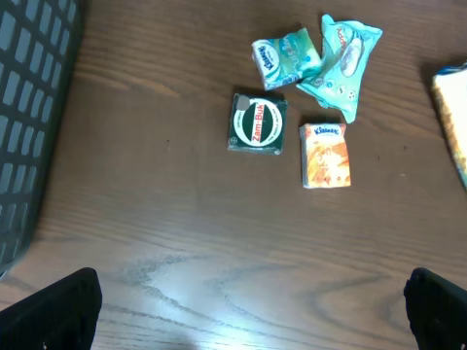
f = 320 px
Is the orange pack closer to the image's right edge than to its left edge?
Yes.
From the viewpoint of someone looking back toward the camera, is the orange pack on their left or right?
Left.
